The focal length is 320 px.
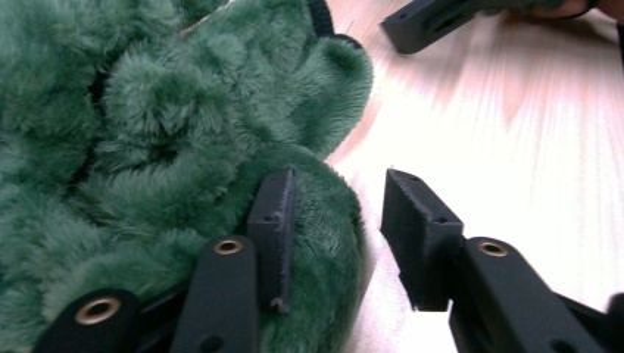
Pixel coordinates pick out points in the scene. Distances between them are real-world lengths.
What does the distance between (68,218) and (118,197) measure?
0.011 meters

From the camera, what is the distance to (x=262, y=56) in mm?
102

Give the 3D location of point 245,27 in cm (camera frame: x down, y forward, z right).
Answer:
(-4.6, 9.8, -2.1)

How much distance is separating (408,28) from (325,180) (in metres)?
0.101

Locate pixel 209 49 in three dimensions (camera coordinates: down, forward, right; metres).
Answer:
(-0.035, 0.087, -0.028)

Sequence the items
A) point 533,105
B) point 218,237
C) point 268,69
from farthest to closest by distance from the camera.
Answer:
1. point 533,105
2. point 268,69
3. point 218,237

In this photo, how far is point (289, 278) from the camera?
0.240 ft

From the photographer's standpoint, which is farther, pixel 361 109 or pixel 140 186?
pixel 361 109

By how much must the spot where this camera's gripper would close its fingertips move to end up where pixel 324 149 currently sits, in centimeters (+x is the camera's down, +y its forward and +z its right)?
(-1.7, 0.0, -0.5)

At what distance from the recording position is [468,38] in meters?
0.194

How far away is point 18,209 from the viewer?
67 millimetres

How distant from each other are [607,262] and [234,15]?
169 mm

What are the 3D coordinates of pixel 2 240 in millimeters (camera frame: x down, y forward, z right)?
(13, 66, -64)

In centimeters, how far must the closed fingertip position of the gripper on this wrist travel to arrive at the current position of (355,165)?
2.6

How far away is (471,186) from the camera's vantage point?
0.453 feet

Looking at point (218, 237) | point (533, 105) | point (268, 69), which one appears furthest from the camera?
point (533, 105)

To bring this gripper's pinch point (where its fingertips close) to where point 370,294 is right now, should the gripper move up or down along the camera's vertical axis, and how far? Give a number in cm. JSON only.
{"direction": "down", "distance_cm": 3.3}

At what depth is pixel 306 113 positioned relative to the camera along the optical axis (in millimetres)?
112

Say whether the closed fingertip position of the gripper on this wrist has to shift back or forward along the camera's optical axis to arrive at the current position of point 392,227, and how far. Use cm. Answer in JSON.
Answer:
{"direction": "back", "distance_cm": 2.0}

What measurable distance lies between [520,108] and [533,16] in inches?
3.78

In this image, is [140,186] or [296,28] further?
[296,28]

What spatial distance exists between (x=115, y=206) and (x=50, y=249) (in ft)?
0.049

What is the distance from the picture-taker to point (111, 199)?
7.4cm

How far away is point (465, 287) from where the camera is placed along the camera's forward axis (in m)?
0.066

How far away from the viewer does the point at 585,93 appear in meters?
0.183

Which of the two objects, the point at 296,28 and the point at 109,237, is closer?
the point at 109,237
